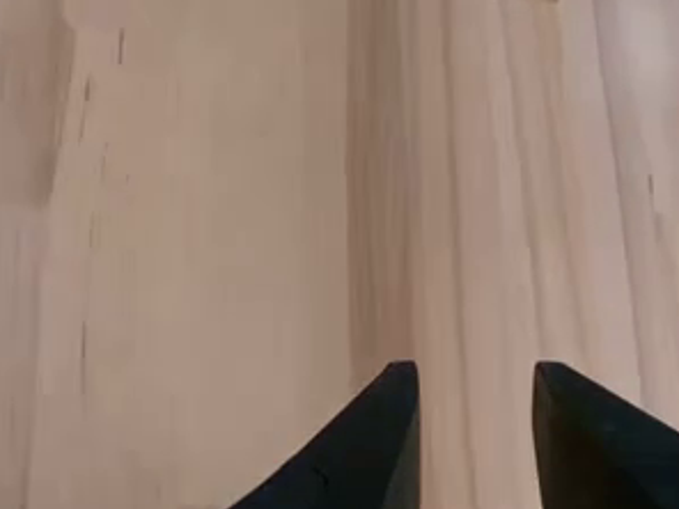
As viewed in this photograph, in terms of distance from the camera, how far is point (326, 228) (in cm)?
30.2

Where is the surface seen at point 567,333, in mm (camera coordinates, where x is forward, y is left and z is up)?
(330, -104, -36)

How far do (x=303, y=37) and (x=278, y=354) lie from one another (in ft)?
0.445

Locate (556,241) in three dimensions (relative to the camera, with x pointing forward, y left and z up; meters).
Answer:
(0.340, -0.102, 0.006)

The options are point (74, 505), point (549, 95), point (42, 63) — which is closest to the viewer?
point (74, 505)

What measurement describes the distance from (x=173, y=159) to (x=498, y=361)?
0.513 ft

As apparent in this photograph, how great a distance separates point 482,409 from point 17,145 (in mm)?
203

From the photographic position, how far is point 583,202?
1.152ft

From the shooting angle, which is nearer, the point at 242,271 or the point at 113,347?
the point at 113,347

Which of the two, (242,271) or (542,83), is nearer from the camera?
(242,271)

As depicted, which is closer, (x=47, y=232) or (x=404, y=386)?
(x=404, y=386)

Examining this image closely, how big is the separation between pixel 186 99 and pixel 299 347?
0.105 m

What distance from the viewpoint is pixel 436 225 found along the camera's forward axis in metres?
0.320

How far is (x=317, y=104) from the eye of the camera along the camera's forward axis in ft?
1.035

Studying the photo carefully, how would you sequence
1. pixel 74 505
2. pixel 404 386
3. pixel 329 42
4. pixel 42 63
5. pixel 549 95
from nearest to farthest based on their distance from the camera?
pixel 404 386, pixel 74 505, pixel 42 63, pixel 329 42, pixel 549 95

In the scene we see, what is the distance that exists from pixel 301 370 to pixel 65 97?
5.20 inches

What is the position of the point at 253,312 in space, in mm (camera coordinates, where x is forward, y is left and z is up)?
(283, 31, -22)

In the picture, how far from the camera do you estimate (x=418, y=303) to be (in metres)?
0.308

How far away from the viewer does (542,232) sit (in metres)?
0.338

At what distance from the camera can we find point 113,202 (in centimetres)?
27.7

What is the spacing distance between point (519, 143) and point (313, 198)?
0.109 meters

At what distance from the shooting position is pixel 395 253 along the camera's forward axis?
31.0cm

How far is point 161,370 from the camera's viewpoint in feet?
0.877
